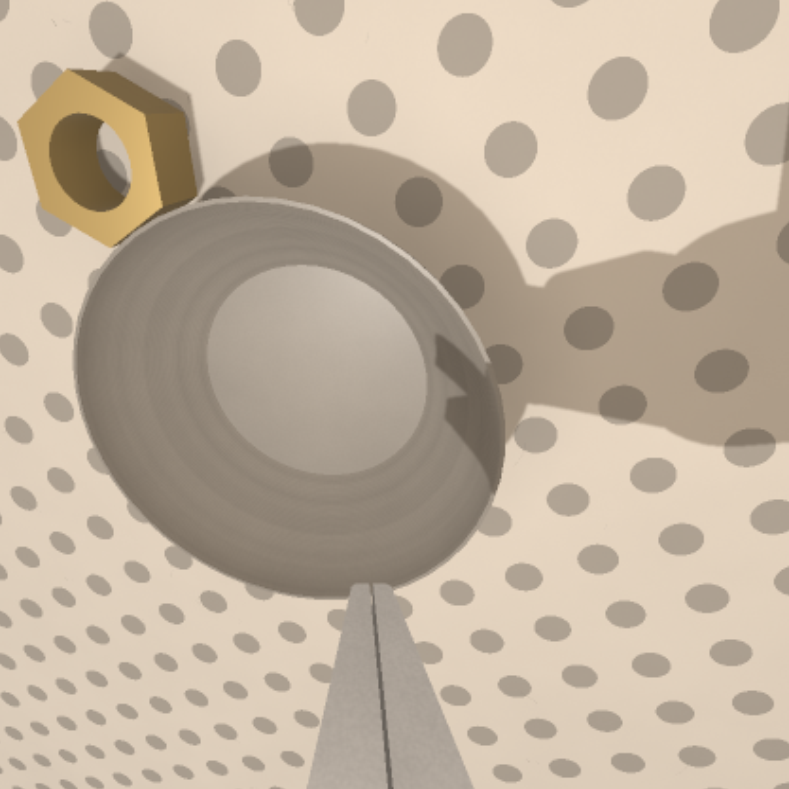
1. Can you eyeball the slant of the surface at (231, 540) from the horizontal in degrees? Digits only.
63
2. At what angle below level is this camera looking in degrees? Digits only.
62
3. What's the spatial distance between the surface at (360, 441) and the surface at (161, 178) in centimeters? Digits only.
9.8
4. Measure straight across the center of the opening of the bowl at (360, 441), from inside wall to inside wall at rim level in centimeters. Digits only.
11.9
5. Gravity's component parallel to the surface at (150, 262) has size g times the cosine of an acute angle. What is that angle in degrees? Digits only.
29
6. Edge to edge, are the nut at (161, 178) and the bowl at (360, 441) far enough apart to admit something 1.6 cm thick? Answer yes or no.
No.
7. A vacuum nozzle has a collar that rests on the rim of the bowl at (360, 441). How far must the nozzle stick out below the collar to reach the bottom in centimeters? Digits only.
3.5
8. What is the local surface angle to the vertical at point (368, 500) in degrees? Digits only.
42
